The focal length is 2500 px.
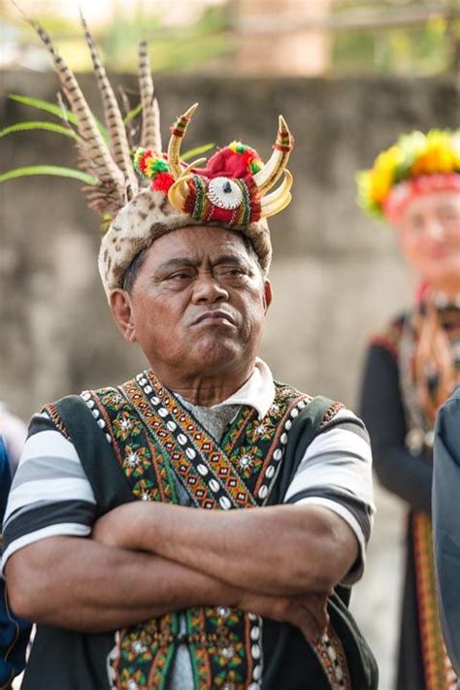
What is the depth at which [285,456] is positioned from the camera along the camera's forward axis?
5504 millimetres

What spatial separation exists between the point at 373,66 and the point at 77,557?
11.8 meters

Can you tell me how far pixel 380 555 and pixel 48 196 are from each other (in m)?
2.46

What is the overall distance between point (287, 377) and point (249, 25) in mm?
3232

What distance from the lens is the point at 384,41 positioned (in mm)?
16402

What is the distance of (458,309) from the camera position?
1025cm

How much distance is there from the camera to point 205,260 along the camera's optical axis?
5.60 meters

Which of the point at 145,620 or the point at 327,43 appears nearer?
the point at 145,620

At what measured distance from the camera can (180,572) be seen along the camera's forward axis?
5075 millimetres

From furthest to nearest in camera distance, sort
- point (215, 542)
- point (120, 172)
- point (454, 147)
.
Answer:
point (454, 147) → point (120, 172) → point (215, 542)

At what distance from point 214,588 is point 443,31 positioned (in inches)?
411

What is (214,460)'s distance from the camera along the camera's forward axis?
5.43 metres

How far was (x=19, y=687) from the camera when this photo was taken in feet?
18.1

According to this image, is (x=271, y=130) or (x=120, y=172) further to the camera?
(x=271, y=130)

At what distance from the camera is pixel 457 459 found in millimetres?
5469

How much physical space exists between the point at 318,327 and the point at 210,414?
23.9 feet

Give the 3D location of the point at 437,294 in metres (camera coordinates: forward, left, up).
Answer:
(10.32, -0.86, 0.21)

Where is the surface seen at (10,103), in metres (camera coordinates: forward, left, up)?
(12.10, 1.07, 1.17)

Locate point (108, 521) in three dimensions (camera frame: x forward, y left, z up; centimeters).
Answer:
(521, 25, -37)

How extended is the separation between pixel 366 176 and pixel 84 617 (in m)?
6.20

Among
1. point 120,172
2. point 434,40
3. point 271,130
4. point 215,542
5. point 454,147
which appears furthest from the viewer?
point 434,40

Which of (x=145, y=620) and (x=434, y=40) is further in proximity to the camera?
(x=434, y=40)

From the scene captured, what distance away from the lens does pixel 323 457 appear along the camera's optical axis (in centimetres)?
536
